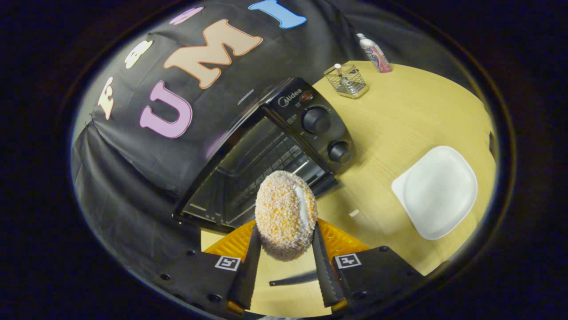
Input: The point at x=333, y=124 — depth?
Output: Its depth is about 17.7 cm.
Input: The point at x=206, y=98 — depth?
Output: Its depth is about 49.5 cm.
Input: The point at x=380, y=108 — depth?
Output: Its depth is about 28.3 cm.
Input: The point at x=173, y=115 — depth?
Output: Its depth is about 48.6 cm.
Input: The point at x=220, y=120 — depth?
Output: Its depth is about 58.9 cm.
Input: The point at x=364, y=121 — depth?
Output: Its depth is about 29.9 cm.
